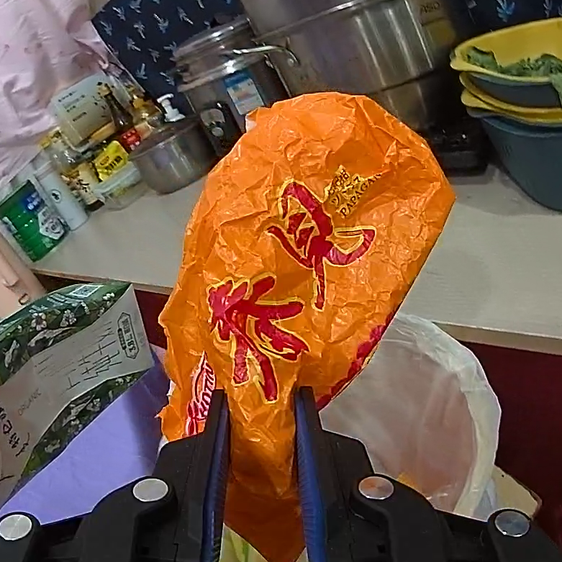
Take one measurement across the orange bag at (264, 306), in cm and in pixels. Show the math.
Physical size ≈ 6.1 cm
Edge pixels: (180, 270), (370, 353)
Size in pixels = √((370 - 180)² + (353 - 270)²) = 207 px
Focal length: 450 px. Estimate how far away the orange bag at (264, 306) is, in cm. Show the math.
Distance from the camera = focal length × physical size / size in pixels = 450 × 6.1 / 207 = 13.3 cm
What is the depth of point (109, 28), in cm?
111.2
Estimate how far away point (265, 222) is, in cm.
12.3
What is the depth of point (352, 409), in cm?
42.3
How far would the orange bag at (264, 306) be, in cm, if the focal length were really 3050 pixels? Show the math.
Distance from the camera = focal length × physical size / size in pixels = 3050 × 6.1 / 207 = 89.9 cm
